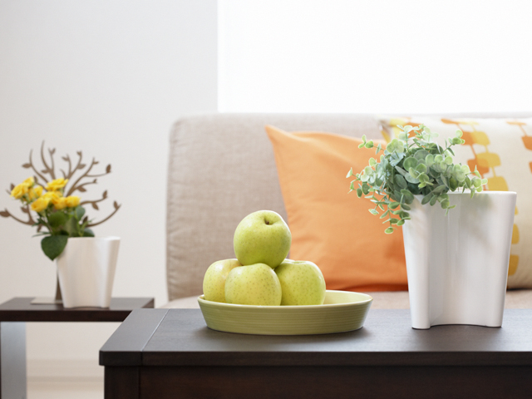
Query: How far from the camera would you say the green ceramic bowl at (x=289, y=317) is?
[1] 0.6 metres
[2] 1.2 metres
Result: [2] 1.2 metres
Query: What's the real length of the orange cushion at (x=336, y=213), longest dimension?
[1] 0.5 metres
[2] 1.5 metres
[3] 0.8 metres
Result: [1] 0.5 metres
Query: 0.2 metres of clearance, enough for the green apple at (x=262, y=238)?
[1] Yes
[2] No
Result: [1] Yes
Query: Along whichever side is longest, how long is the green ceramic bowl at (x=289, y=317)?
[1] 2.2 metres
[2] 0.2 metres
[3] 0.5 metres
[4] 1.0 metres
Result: [2] 0.2 metres
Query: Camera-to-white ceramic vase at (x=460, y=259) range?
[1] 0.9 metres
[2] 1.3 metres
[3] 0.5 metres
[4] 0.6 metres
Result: [2] 1.3 metres
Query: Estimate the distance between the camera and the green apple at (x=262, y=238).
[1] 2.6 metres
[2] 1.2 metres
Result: [2] 1.2 metres
